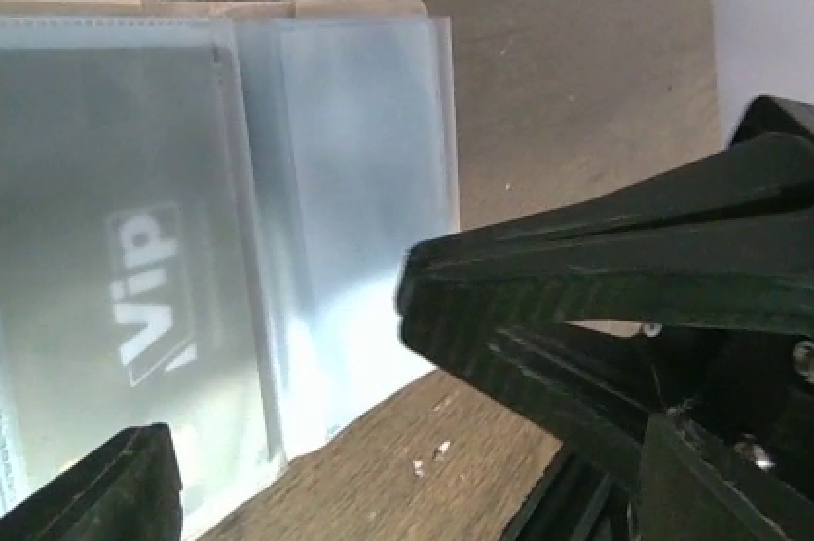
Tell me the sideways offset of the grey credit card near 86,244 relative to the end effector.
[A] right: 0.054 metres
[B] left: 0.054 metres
B

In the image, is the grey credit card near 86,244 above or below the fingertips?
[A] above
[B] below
A

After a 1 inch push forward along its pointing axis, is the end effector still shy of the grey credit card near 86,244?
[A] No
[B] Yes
B

